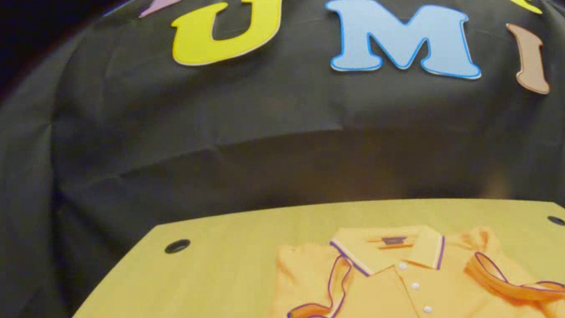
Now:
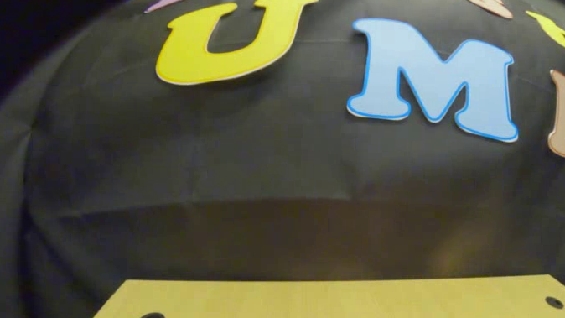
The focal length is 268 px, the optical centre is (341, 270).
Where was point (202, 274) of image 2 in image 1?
[224, 213]
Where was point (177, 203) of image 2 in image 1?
[199, 154]
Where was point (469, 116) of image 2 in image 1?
[434, 61]
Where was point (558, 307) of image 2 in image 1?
[561, 224]
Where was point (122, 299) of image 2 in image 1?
[152, 238]
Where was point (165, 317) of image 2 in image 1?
[190, 241]
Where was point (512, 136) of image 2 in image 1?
[476, 74]
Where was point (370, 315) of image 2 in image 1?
[370, 222]
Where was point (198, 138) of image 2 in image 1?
[213, 102]
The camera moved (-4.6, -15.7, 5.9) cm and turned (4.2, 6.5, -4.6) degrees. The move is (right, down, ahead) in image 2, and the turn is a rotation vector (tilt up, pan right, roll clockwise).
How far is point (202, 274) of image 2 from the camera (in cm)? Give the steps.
Match in image 1: (224, 213)
Lens distortion: too large to triangulate
Depth by eye ≈ 54.0 cm
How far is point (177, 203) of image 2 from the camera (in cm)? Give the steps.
Match in image 1: (199, 154)
Lens distortion: too large to triangulate
Depth by eye ≈ 45.2 cm
